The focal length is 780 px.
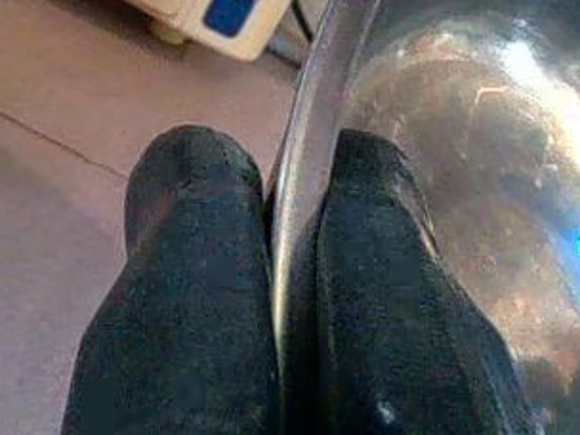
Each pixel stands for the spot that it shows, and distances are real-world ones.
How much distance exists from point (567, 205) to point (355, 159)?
11.6cm

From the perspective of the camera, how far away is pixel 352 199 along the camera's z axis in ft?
0.257

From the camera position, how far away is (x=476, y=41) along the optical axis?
0.172m

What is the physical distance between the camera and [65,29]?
33.1cm

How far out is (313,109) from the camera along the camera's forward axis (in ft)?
0.269

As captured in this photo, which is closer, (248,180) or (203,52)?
(248,180)

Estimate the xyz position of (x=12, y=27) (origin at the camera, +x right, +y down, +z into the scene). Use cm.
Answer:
(-11.7, -7.9, 30.6)

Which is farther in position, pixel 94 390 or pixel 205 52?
pixel 205 52

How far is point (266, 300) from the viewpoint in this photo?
66mm

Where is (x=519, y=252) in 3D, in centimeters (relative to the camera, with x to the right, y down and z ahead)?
(4.9, 0.7, 17.2)

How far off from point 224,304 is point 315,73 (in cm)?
3.3

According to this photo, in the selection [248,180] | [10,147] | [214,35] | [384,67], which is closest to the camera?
[248,180]

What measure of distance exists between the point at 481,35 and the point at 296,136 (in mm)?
107

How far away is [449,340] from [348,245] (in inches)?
0.51

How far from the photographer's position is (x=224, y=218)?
0.070 m

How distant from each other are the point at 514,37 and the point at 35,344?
0.135 metres

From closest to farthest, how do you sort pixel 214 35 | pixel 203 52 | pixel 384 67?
pixel 384 67
pixel 214 35
pixel 203 52

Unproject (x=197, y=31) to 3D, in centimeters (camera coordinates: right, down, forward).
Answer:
(-4.3, -8.6, 34.5)

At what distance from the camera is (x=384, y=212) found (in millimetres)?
76

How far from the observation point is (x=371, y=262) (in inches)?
2.75

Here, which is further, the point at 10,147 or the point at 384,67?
the point at 10,147

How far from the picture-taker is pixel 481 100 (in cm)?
17.3

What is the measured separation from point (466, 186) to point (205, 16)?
211mm
